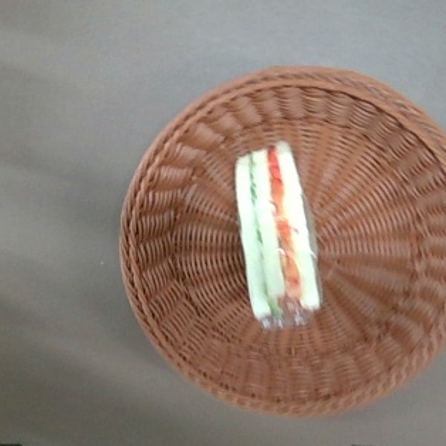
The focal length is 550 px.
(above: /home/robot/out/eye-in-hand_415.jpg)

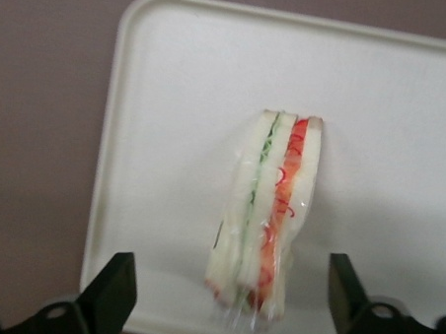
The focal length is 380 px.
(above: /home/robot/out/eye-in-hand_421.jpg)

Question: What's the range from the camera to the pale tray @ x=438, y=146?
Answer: The depth of the pale tray @ x=438, y=146 is 0.287 meters.

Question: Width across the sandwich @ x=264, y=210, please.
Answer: The true width of the sandwich @ x=264, y=210 is 0.049 meters.

